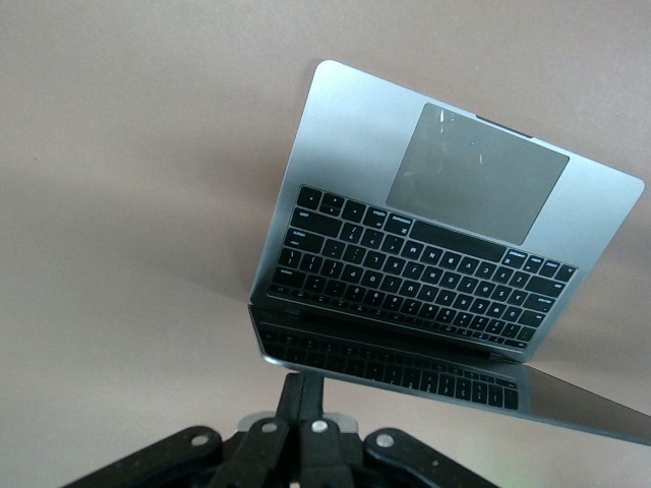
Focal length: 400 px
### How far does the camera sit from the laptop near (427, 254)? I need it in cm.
34.5 cm

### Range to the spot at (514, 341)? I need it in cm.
40.1 cm

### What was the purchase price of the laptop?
The purchase price of the laptop cannot be determined from the photo.

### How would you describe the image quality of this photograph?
Slightly grainy, with soft detail.

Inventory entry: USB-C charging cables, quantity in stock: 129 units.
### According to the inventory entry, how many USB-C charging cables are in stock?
The inventory entry lists 129 units in stock.

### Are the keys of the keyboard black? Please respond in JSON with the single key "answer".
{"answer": "yes"}

